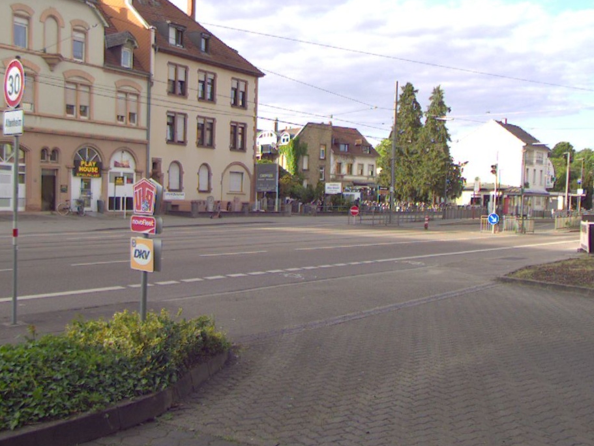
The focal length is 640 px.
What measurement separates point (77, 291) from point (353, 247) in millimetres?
12528

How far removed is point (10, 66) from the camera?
26.0 ft

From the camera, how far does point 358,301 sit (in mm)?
11113

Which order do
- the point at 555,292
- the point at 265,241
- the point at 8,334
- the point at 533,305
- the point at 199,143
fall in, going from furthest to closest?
the point at 199,143
the point at 265,241
the point at 555,292
the point at 533,305
the point at 8,334

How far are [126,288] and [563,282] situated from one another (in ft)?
26.8

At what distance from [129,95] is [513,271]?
3373cm

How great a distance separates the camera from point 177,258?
53.8 ft

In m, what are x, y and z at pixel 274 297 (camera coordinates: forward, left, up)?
(11.13, 0.41, -1.23)

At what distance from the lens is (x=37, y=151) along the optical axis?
1451 inches

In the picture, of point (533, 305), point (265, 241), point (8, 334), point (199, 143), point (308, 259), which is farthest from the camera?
point (199, 143)

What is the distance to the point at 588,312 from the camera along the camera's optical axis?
32.7 feet

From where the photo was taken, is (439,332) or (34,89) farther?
(34,89)

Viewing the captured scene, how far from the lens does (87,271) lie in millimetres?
13585

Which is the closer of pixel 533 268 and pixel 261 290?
pixel 261 290

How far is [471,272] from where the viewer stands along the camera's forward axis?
15.6 meters

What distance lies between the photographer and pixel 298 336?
8.04m

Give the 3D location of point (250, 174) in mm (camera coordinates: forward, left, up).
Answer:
(53743, 4039, 3932)

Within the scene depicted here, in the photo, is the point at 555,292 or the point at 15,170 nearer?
the point at 555,292

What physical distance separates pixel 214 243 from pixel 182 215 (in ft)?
66.0

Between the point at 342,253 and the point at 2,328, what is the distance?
13.1m

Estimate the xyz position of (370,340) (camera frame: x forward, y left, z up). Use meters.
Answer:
(7.94, -0.88, -1.37)

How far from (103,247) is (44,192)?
21538 mm

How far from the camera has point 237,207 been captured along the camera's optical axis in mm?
47804
